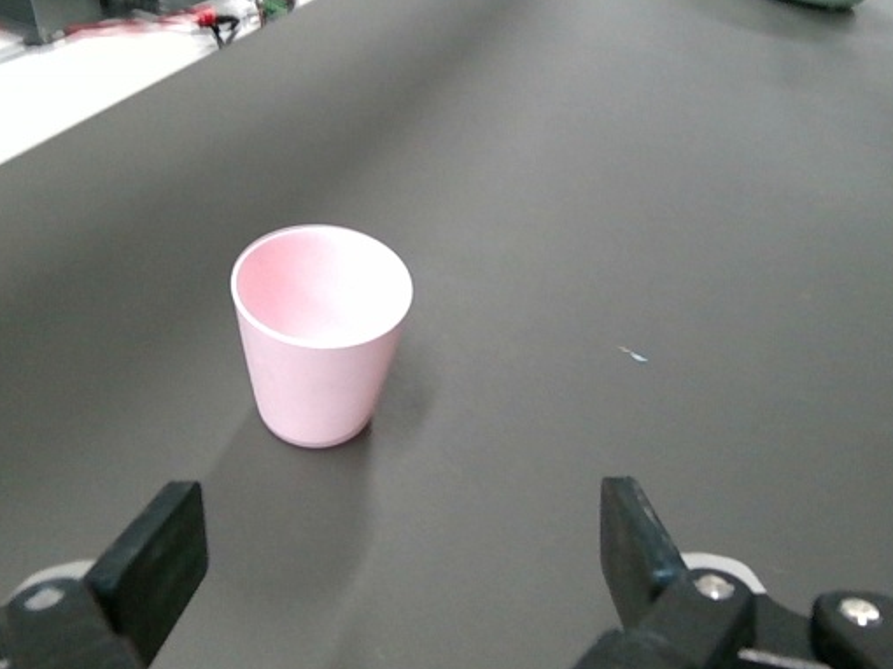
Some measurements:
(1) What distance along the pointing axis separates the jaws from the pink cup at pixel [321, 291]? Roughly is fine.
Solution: 17 centimetres
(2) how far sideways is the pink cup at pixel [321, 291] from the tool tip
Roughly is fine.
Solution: left 5 centimetres
